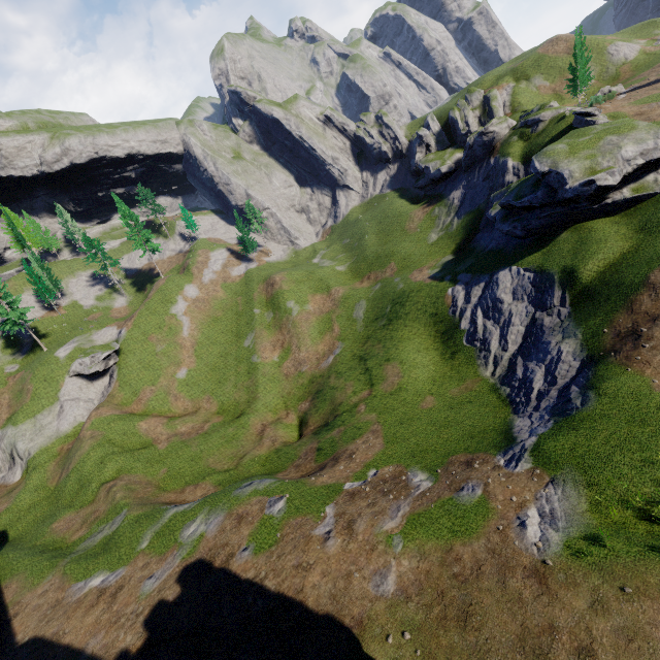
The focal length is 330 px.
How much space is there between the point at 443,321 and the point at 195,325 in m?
41.6

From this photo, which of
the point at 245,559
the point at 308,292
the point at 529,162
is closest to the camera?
the point at 245,559

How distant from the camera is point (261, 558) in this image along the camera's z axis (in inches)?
810

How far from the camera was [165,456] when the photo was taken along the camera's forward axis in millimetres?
38781

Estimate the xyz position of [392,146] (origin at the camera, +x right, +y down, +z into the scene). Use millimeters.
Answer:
(13305, -39036, 70375)

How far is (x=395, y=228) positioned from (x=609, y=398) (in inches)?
1880

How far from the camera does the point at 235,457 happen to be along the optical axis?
37531mm

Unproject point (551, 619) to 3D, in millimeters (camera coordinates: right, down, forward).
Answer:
(8688, 11361, 12961)

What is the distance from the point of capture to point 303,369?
47.6 m

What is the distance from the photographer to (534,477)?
18.8 m

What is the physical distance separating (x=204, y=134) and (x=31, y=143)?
3389 cm

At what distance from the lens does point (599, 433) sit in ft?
61.1

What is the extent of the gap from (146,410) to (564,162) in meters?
57.4

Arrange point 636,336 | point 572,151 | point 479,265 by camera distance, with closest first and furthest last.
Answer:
point 636,336
point 572,151
point 479,265

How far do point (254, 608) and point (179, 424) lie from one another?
3122cm

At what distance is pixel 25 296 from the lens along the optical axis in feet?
207

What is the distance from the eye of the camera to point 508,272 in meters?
34.5

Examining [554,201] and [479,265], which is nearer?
[554,201]

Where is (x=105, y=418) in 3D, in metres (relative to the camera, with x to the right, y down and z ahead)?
(-29.76, 11.70, 43.78)

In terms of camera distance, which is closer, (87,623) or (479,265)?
(87,623)

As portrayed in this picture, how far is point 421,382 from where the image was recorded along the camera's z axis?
1383 inches

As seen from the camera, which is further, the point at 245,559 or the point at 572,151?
the point at 572,151

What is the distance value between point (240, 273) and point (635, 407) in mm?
61370
